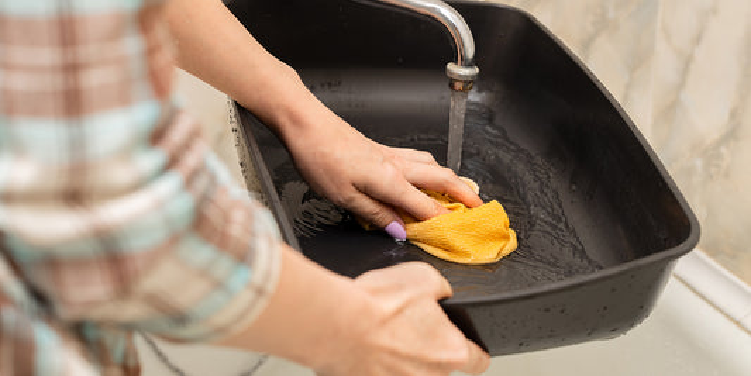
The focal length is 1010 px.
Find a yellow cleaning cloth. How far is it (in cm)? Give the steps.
Location: (464, 231)
Endpoints: (406, 226), (514, 235)
Apparent span = √((514 - 406)² + (235 - 226)²) = 108 px
Real span ≈ 9.5 cm
Distance from the camera = focal length · real span / apparent span = 1010 · 9.5 / 108 = 88.8 cm
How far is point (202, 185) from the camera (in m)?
0.542
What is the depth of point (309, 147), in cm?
88.3
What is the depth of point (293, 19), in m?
1.029
